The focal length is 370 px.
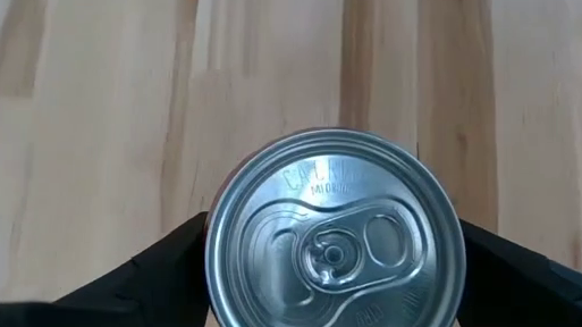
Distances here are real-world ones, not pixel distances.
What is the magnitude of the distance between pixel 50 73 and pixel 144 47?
0.059m

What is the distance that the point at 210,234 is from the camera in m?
0.081

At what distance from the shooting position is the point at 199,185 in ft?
0.684

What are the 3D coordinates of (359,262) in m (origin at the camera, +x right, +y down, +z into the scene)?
(0.016, 0.023, 0.083)

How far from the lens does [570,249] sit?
191mm

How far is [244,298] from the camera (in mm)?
81

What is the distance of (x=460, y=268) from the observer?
0.267 feet

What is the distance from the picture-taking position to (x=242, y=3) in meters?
0.226

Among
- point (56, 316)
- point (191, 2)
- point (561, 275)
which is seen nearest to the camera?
point (56, 316)

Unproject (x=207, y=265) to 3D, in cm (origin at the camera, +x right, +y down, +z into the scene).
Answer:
(-1.8, 2.2, 8.0)

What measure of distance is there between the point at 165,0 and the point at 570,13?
245 millimetres

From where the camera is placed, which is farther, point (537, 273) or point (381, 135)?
point (381, 135)

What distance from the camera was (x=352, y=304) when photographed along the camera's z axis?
0.082 metres

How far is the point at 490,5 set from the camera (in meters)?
0.217

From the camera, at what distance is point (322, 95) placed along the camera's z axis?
0.700 ft

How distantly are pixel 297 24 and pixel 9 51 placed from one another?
0.179 m

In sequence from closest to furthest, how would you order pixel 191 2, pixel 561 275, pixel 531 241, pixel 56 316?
pixel 56 316, pixel 561 275, pixel 531 241, pixel 191 2

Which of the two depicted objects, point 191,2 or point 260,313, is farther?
point 191,2

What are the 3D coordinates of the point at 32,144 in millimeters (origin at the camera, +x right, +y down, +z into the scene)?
(-152, -11, 218)

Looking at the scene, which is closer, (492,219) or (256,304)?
(256,304)

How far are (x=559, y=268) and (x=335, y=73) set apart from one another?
16.5cm

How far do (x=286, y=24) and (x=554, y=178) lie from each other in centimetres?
17.6

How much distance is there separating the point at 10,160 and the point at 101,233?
72mm
